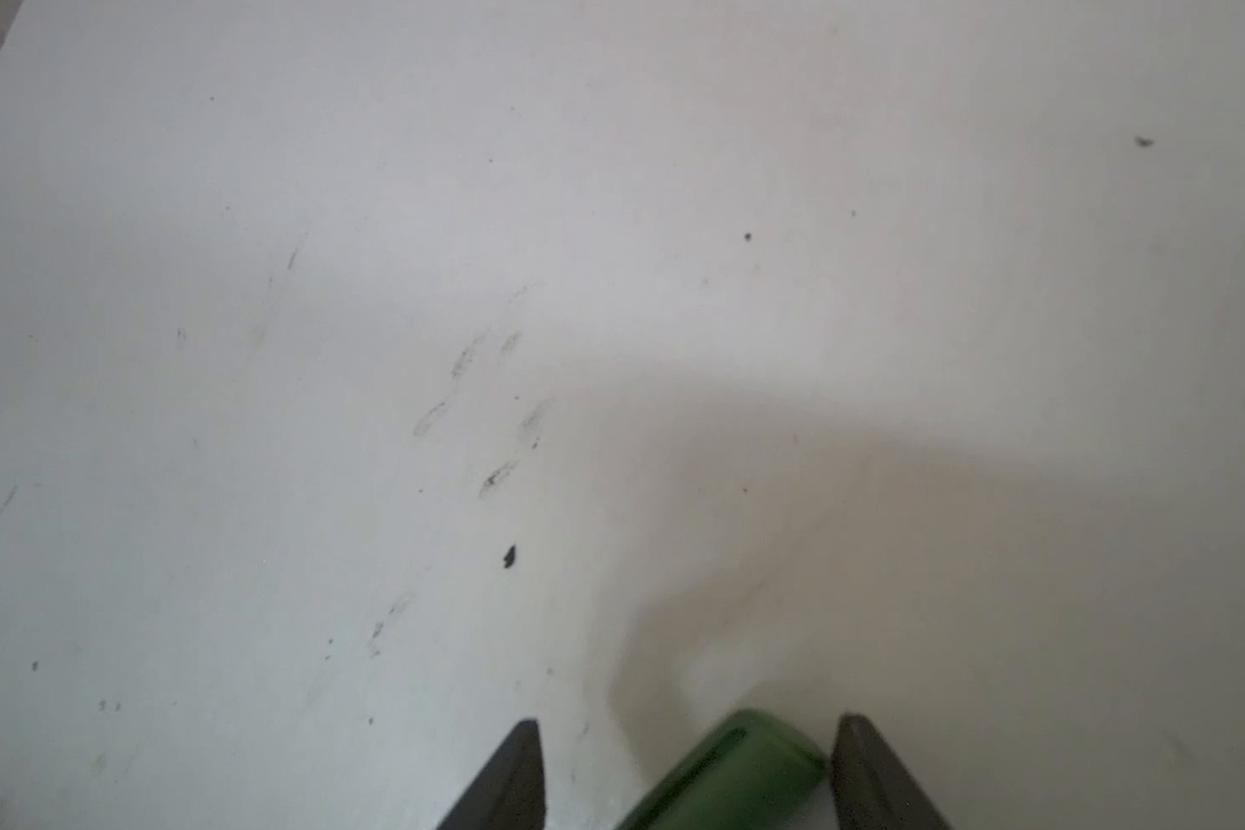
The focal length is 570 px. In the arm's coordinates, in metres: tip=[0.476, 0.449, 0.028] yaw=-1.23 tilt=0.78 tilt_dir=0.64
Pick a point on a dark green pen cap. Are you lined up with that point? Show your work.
Dark green pen cap: at (752, 768)
Where the gripper would land if lowered straight down: (696, 741)
Offset right in the image ≈ 0.011 m
Offset up in the image ≈ -0.003 m
Image right, in the arm's axes = (cos(yaw), sin(yaw)) = (cos(-1.23), sin(-1.23)) = (0.334, -0.942)
Image up, in the arm's axes = (-sin(yaw), cos(yaw)) = (0.942, 0.334)
Move = offset right × image right + offset up × image up = 0.011 × (0.334, -0.942) + (-0.003) × (0.942, 0.334) = (0.001, -0.011) m
Target = tip + move = (0.476, 0.449) + (0.001, -0.011) = (0.477, 0.438) m
Distance to move = √(0.001² + (-0.011)²) = 0.011 m
Lined up (within 0.02 m)? 0.011 < 0.02, so yes
